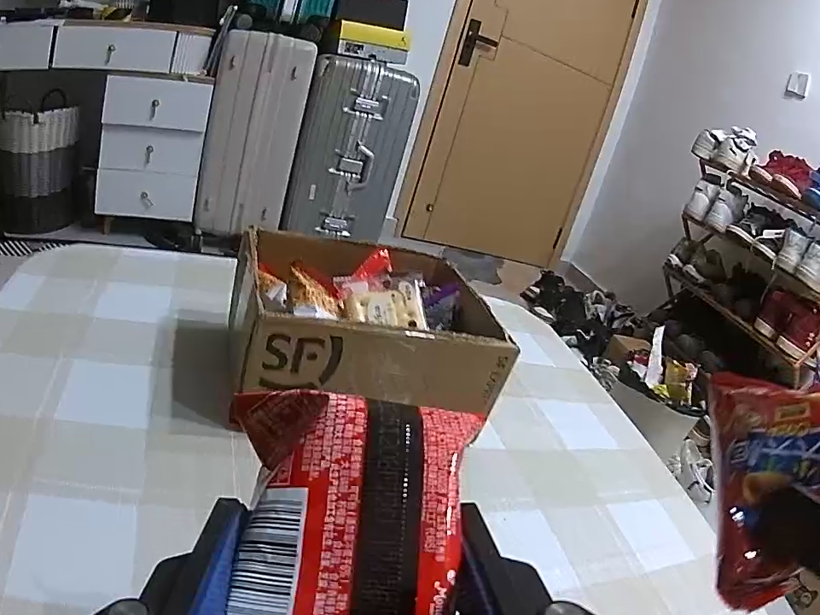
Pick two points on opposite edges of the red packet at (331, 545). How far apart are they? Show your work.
True size ≈ 4.4 cm
Edge pixels: (240, 540), (459, 554)
Size in the image = √((459 - 240)² + (554 - 540)²) = 219 px
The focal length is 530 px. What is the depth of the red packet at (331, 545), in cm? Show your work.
Depth = focal length · true size / size in the image = 530 · 4.4 / 219 = 10.6 cm
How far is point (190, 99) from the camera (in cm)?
185.5
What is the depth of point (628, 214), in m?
2.818
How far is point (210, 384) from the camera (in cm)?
53.4
